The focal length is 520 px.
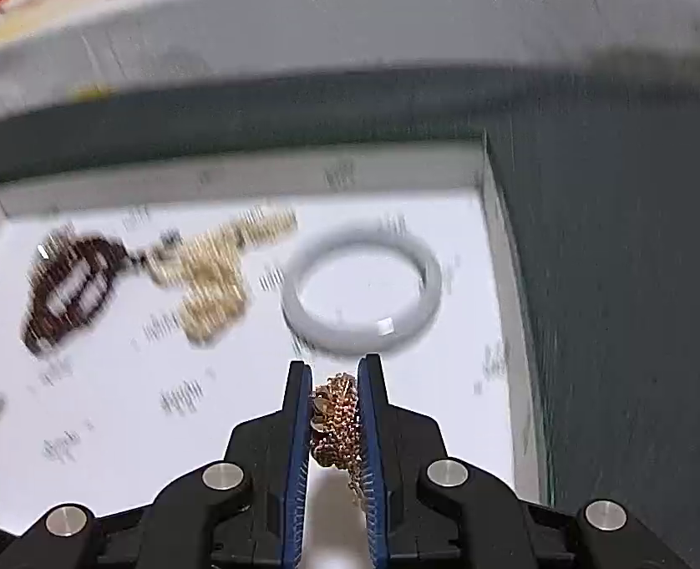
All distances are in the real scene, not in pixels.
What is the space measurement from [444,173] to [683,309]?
137mm

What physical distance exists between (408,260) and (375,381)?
12.6 cm

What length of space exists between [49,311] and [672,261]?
1.042 ft

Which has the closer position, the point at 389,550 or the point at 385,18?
the point at 389,550

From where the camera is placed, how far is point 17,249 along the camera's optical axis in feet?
0.922

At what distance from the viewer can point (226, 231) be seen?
0.252 meters

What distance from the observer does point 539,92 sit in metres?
0.350

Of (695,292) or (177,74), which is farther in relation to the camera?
(177,74)

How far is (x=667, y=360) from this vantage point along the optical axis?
0.595ft

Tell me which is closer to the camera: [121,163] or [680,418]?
[680,418]

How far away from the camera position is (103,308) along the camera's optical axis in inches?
9.32

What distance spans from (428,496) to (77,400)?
0.182 metres

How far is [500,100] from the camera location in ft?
1.134

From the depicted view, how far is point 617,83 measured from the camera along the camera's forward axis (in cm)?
35.4

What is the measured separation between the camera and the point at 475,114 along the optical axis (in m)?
0.337

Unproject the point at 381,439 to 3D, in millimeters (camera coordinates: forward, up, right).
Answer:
(93, -29, 6)

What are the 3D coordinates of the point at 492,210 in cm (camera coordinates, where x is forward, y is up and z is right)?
(22.8, 3.3, 6.6)

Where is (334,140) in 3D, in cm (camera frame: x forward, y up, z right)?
(25.6, 7.3, -0.8)

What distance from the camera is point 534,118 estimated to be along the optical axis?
1.063 feet

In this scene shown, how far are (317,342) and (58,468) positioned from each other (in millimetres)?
123

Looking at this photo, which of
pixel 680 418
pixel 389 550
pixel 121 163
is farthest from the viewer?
pixel 121 163

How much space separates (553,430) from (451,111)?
0.801 ft

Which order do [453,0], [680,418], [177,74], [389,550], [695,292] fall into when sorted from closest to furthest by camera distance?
[389,550], [680,418], [695,292], [453,0], [177,74]
